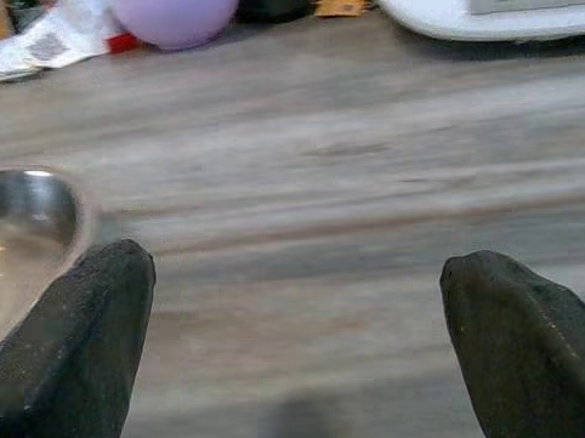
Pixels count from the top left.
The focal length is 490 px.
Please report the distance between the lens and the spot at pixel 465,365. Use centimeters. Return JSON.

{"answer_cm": 9.4}

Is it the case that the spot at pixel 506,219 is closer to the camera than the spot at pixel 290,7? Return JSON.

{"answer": true}

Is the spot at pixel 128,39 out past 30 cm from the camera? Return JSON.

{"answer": true}

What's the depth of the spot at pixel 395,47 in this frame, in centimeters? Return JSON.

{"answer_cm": 39.8}

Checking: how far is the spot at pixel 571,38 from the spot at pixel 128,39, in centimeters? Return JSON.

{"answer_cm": 40.4}

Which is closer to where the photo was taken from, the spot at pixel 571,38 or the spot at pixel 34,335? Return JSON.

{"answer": "spot at pixel 34,335"}

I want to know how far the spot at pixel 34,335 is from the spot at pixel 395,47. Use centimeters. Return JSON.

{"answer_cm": 38.4}

